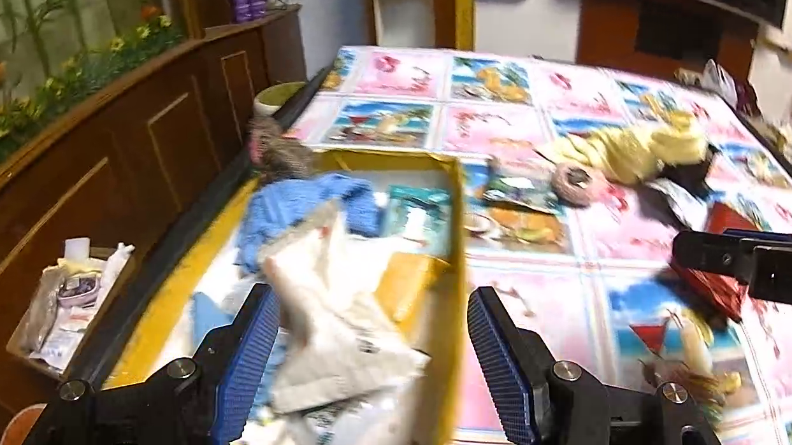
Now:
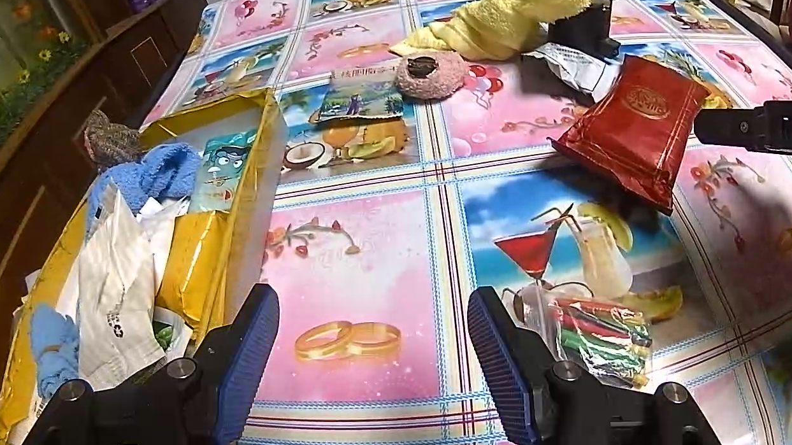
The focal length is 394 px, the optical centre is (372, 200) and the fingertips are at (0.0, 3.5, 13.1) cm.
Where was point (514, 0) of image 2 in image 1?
[652, 140]
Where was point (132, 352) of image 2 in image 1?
[377, 368]
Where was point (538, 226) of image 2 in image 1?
[656, 319]
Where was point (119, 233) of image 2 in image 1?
[333, 251]
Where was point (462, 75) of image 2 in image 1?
[603, 191]
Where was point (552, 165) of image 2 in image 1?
[664, 277]
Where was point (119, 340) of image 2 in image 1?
[365, 356]
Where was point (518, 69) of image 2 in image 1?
[638, 195]
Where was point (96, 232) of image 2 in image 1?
[296, 242]
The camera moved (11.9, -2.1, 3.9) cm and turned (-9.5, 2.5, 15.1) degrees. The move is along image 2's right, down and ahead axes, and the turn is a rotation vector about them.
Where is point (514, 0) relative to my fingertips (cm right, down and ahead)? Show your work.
In image 1: (652, 140)
Lens distortion: too large to triangulate
Estimated depth ≈ 26.7 cm
Right of the camera ≈ 11.2 cm
Down from the camera ≈ -15.8 cm
From the fingertips = (right, down, depth) - fingertips = (11.2, -15.8, 26.7) - (0.0, 3.5, 13.1) = (11.2, -19.3, 13.6) cm
Would the fingertips close on that exact spot? no
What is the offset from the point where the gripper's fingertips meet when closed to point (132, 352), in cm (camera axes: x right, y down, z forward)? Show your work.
In image 1: (377, 368)
Lens distortion: too large to triangulate
Estimated depth ≈ 14.3 cm
Right of the camera ≈ -10.8 cm
Down from the camera ≈ 6.8 cm
From the fingertips = (right, down, depth) - fingertips = (-10.8, 6.8, 14.3) - (0.0, 3.5, 13.1) = (-10.8, 3.3, 1.2) cm
Would the fingertips close on that exact spot? no
